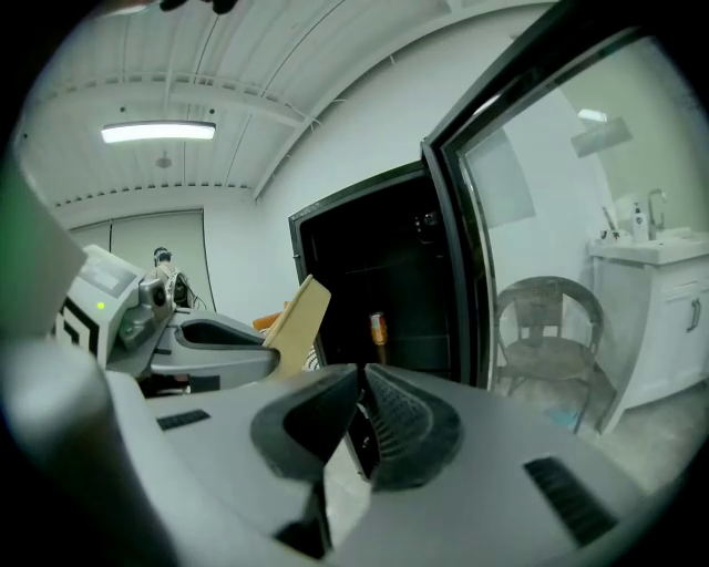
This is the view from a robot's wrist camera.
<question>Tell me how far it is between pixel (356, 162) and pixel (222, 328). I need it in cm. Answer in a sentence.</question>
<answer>It's about 151.7 cm.</answer>
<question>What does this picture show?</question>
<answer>A fisheye view past a gripper's grey and black jaws shows a white room with an open black cabinet or fridge holding an orange can-like item, another robotic device on the left, and a chair and sink on the right.</answer>
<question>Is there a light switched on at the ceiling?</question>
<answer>Yes, a ceiling light is on.</answer>
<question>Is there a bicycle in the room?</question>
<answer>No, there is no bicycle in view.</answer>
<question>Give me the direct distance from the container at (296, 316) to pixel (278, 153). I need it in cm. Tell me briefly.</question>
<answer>Roughly 270.7 cm in a straight line.</answer>
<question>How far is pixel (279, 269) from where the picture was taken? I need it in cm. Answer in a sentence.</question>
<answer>Its depth is about 246.5 cm.</answer>
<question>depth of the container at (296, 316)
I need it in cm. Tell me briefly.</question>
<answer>Estimated at 17.3 cm.</answer>
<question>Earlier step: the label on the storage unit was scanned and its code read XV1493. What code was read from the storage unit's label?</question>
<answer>XV1493</answer>
